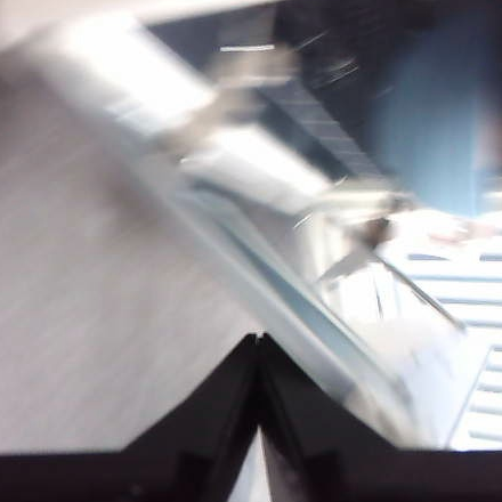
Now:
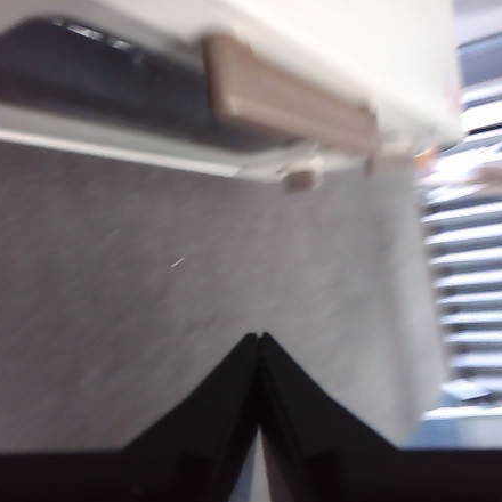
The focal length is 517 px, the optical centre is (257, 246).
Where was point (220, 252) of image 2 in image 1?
hidden
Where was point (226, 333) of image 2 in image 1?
hidden
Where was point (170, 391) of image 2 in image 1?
hidden
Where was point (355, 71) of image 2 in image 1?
out of view
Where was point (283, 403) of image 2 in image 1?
on the gripper
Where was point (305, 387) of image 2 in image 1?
on the gripper
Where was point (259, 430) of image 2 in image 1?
on the gripper
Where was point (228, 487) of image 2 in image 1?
on the gripper
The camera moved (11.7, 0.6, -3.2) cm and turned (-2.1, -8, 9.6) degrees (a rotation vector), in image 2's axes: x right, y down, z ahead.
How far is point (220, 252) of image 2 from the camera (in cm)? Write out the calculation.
Same point in image 1: hidden, so can't triangulate
Depth by eye ≈ 46.2 cm
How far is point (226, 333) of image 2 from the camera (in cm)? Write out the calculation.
Same point in image 1: hidden, so can't triangulate
Depth by eye ≈ 45.6 cm
